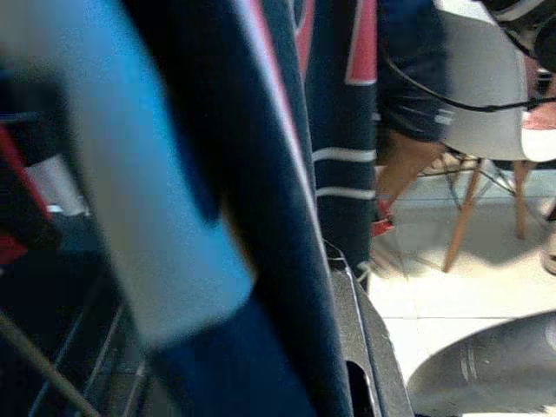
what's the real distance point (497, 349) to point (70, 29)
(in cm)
45.8 centimeters
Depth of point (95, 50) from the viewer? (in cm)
9.0 centimeters
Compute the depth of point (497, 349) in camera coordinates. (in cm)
37.9 centimeters
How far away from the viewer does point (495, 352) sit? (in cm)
37.9 centimeters
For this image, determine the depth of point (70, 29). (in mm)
89 millimeters
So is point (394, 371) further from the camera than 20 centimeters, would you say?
no
